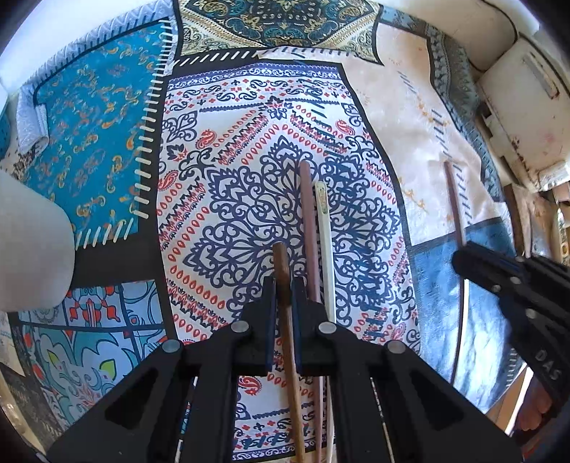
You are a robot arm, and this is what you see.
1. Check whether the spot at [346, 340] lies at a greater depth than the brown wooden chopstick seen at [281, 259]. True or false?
False.
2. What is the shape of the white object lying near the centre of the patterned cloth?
It is long, thin and straight, like a stick.
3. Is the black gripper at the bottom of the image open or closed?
Nearly closed
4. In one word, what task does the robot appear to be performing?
Grasping
